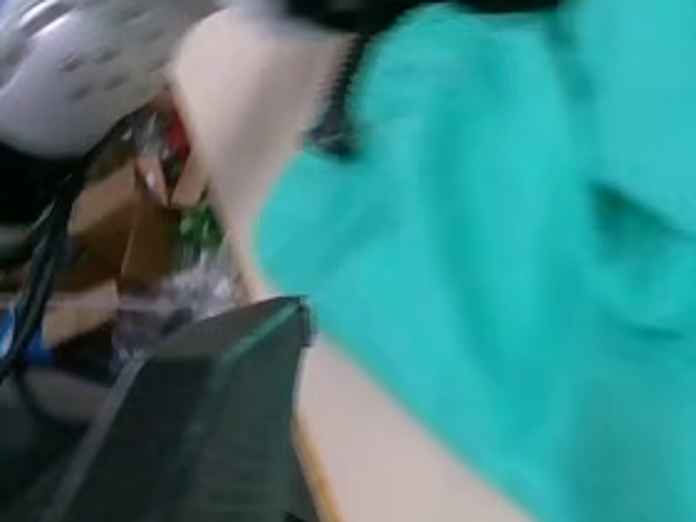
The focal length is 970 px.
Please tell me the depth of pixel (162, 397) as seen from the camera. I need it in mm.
approx. 76mm

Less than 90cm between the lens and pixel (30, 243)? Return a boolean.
true

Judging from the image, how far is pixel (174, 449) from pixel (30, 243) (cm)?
approx. 34.4cm

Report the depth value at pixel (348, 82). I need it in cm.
approx. 25.9cm

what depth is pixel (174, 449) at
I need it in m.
approx. 0.071m

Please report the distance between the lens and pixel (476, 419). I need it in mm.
approx. 198mm

